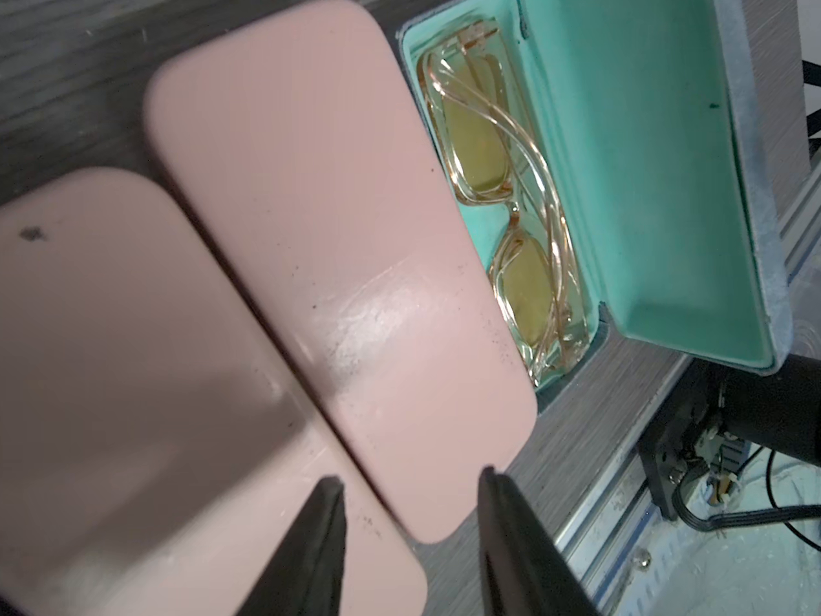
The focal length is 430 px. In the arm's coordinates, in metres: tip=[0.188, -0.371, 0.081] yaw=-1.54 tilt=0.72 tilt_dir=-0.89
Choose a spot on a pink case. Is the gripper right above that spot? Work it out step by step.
Pink case: pixel (44, 382)
Going straight down, the gripper lands at: (340, 443)
Gap right in the image ≈ -0.063 m
Gap up in the image ≈ 0.029 m
Image right, in the arm's axes = (cos(yaw), sin(yaw)) = (cos(-1.54), sin(-1.54)) = (0.031, -1.000)
Image up, in the arm's axes = (-sin(yaw), cos(yaw)) = (1.000, 0.031)
Move = gap right · image right + gap up · image up = -0.063 · (0.031, -1.000) + 0.029 · (1.000, 0.031) = (0.027, 0.064) m
Goal = tip + move = (0.188, -0.371) + (0.027, 0.064) = (0.215, -0.307) m
Distance to move = √(0.027² + 0.064²) = 0.069 m
Lined up (within 0.02 m)? 0.069 ≥ 0.02, so no
